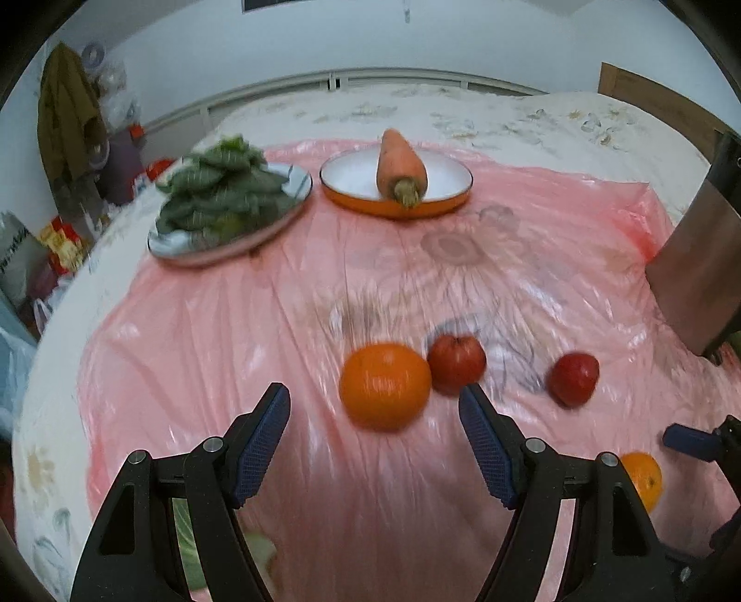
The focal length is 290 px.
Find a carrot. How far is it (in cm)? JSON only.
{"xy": [402, 174], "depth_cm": 22.6}
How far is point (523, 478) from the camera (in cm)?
6.2
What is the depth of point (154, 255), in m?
0.208
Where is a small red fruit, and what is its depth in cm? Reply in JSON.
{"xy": [574, 375], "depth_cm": 12.5}
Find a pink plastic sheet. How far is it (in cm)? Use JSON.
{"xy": [538, 264], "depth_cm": 20.5}
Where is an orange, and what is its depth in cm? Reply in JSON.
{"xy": [384, 381], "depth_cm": 12.1}
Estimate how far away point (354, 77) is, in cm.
123.6
